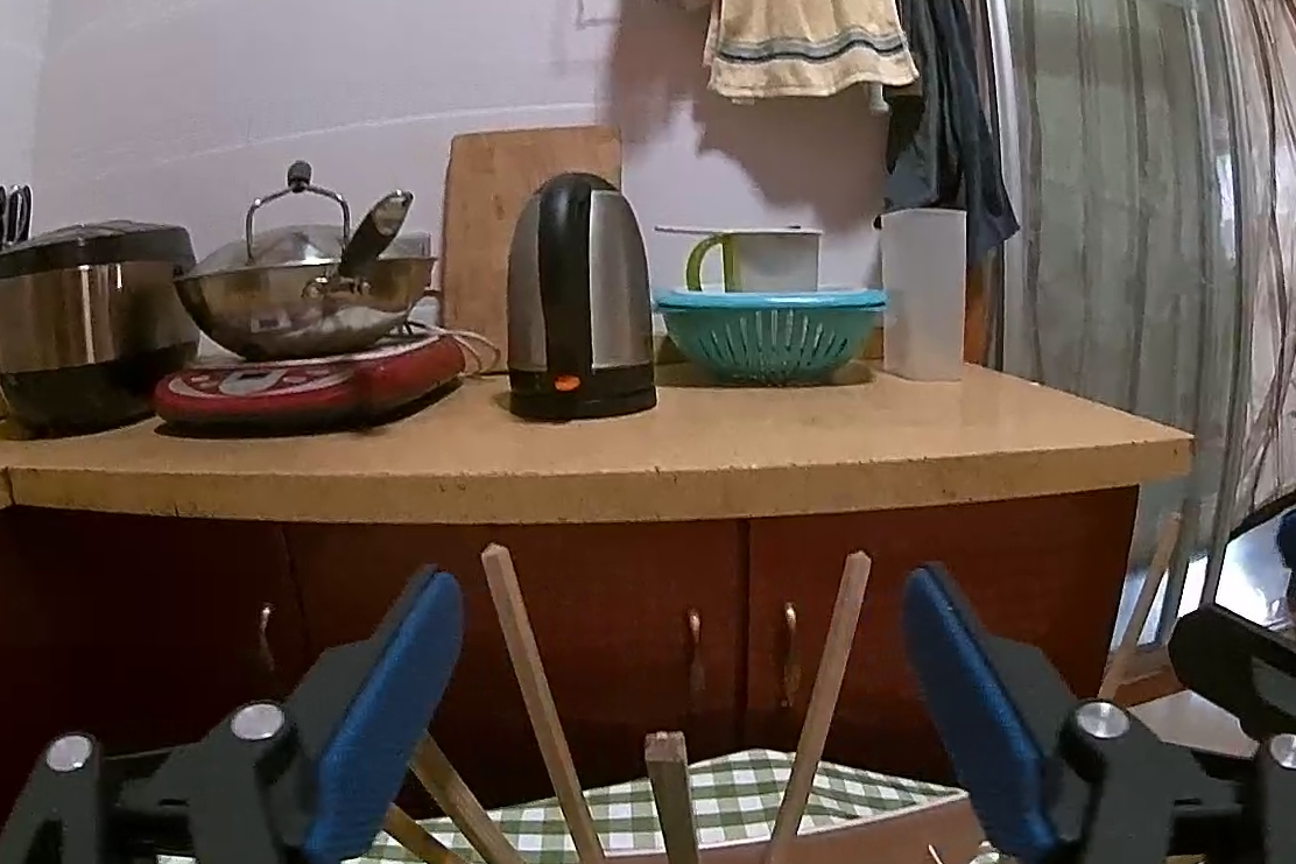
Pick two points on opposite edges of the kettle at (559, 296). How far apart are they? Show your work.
Real size: about 13.6 cm
Endpoints: (507, 299), (648, 292)
Apparent size = sqrt((648 - 507)^2 + (299 - 292)^2) = 141 px
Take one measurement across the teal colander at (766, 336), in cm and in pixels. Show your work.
Real size: about 22.6 cm
Endpoints: (671, 336), (866, 336)
Apparent size = 866 - 671 = 195 px
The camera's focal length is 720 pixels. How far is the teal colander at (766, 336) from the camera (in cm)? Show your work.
Distance from the camera = focal length * real size / apparent size = 720 * 22.6 / 195 = 83.4 cm
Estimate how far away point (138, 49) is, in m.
0.915
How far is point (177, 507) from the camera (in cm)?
47.8
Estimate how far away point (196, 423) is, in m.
0.641
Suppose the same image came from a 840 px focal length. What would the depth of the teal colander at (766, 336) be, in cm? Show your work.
Distance from the camera = focal length * real size / apparent size = 840 * 22.6 / 195 = 97.4 cm
